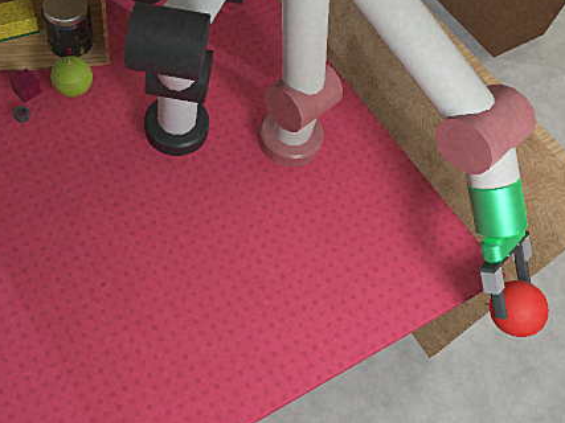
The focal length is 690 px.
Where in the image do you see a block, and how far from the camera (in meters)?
(25, 85), 1.132 meters

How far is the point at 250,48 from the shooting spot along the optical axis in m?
1.294

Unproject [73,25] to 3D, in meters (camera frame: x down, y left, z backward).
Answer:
(-0.322, 0.360, -1.138)

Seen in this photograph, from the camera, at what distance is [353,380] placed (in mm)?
1657

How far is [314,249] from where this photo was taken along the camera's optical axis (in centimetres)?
111.9

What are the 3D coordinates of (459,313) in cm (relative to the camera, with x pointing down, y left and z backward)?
(21.0, -36.1, -151.6)

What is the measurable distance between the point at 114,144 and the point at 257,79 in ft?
0.968

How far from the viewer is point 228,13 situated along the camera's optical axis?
1326 millimetres

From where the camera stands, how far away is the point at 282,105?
1.066 m

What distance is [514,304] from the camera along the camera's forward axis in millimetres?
983

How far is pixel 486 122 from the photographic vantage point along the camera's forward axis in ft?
2.901

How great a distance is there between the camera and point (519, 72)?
218.9cm

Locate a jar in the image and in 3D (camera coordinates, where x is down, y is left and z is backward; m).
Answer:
(68, 23), at (-0.324, 0.366, -1.127)
